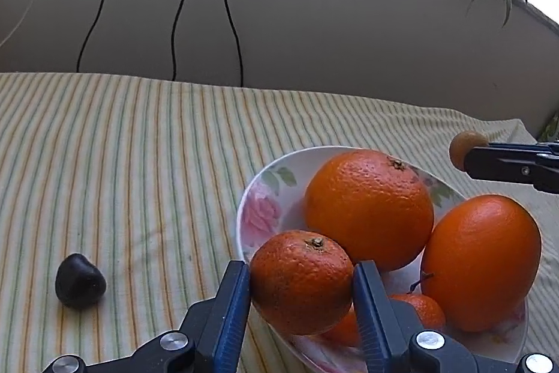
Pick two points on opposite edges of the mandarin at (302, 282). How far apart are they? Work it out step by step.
Real size: about 3.7 cm
Edges: (298, 230), (307, 336)
Size in the image = sqrt((307 - 298)^2 + (336 - 230)^2) = 106 px
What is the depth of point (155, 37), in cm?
41.1
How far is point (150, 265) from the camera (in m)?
0.176
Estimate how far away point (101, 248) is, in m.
0.173
